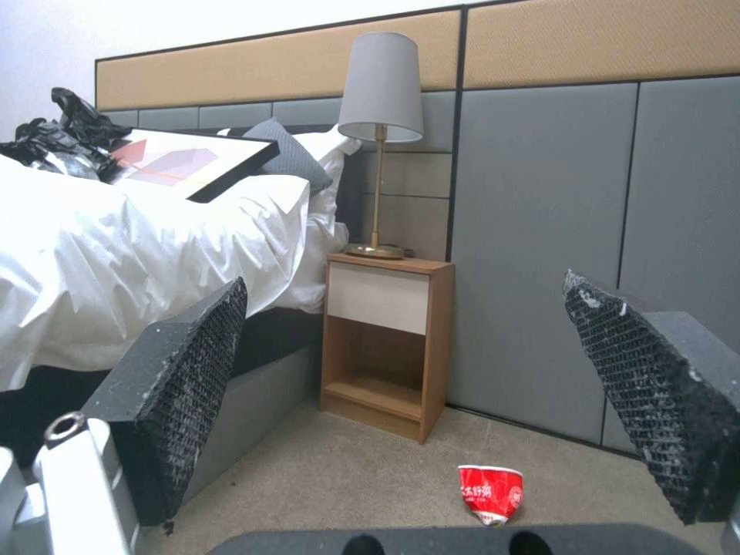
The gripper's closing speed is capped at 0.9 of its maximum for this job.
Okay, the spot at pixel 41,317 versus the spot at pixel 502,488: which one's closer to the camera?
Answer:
the spot at pixel 41,317
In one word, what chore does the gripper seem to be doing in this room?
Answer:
Tidying
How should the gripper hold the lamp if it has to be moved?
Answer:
Gently, by its metal stem
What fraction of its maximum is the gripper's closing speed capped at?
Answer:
0.9 of maximum
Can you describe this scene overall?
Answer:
A gripper is facing the corner of a bedroom, with a bed covered in white bedding on the left. Beside it is a wooden nightstand holding a lamp with a grey shade, in front of a padded grey and tan wall panel. A crumpled red and white item lies on the carpet, and a framed picture and black plastic are on the bed.
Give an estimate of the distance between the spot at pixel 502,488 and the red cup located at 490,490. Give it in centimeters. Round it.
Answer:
about 3 cm
